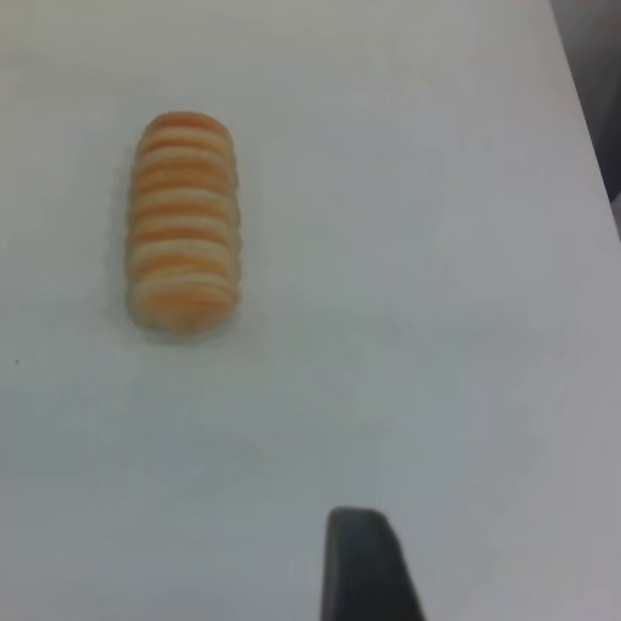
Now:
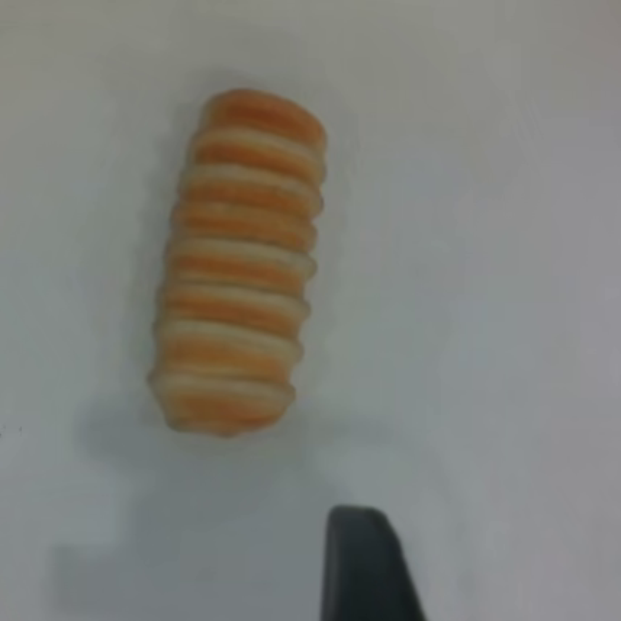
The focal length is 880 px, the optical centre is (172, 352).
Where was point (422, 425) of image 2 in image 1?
[353, 327]
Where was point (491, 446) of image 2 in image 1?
[412, 335]
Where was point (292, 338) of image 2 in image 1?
[228, 249]
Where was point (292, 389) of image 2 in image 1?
[236, 286]
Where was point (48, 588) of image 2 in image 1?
[66, 469]
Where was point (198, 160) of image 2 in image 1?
[141, 156]
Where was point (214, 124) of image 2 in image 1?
[149, 133]
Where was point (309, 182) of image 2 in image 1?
[223, 156]
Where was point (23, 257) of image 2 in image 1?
[24, 246]
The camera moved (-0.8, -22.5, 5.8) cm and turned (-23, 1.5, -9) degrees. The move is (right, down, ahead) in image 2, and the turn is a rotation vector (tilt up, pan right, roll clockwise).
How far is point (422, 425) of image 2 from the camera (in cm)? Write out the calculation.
Match in image 1: (353, 327)
Lens distortion: small
With the camera's turn undone = (353, 327) rotated by (23, -1.5, 9) degrees = (376, -17)
Parallax in y = -17 − 425 = -442 px
Pixels from centre = -17 − 352 = -369 px
Depth = (focal length × move down − pixels from centre × move ahead) / parallax = (880 × (-22.5) − (-369) × 5.8) / (-442) = (-19800 − (-2140.2)) / (-442) = -17659.8 / (-442) = 40.0 cm
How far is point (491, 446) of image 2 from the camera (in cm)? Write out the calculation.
Match in image 1: (412, 335)
Lens distortion: small
With the camera's turn undone = (412, 335) rotated by (23, -1.5, 9) degrees = (436, 3)
Parallax in y = 3 − 446 = -443 px
Pixels from centre = 3 − 352 = -349 px
Depth = (focal length × move down − pixels from centre × move ahead) / parallax = (880 × (-22.5) − (-349) × 5.8) / (-443) = (-19800 − (-2024.2)) / (-443) = -17775.8 / (-443) = 40.1 cm
